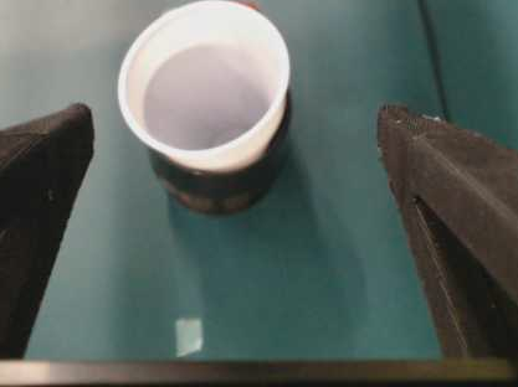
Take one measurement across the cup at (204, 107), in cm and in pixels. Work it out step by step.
Actual size ≈ 10.6 cm
Edge pixels: (204, 0), (204, 210)
Apparent size = 210 - 0 = 210 px
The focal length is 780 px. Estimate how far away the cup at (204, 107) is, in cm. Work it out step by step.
Depth = focal length × actual size / apparent size = 780 × 10.6 / 210 = 39.4 cm
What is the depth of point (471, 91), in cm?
44.8
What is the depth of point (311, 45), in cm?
45.8
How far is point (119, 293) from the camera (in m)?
0.388
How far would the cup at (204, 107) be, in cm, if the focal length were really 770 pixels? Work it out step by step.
Depth = focal length × actual size / apparent size = 770 × 10.6 / 210 = 38.9 cm
